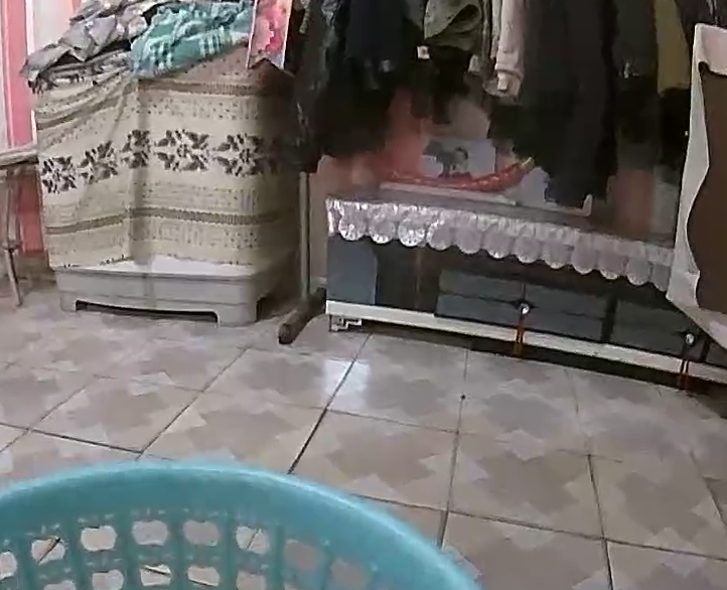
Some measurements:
* **foreground pick, the basket at column 136, row 541 vs the spot at pixel column 442, row 174:** The basket at column 136, row 541
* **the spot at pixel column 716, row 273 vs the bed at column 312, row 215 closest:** No bed in this image
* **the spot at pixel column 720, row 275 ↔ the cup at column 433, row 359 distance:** Not in view
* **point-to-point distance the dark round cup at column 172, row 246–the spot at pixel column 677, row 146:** Not in this picture
